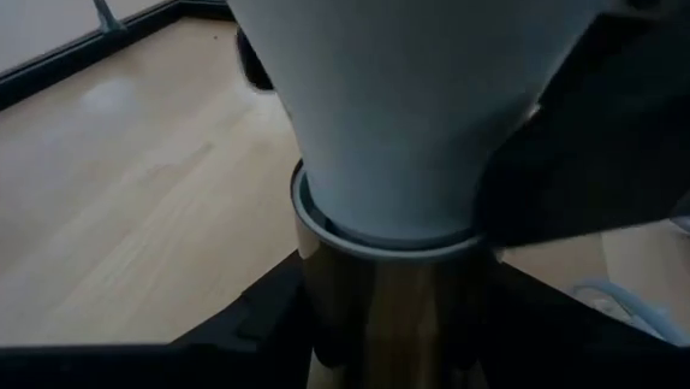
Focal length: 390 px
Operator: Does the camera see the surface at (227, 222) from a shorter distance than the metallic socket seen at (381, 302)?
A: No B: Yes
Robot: A
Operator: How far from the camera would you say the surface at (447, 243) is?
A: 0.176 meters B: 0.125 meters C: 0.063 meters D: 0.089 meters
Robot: C
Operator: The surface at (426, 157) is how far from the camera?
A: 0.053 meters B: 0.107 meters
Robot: A
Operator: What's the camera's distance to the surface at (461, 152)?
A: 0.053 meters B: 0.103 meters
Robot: A
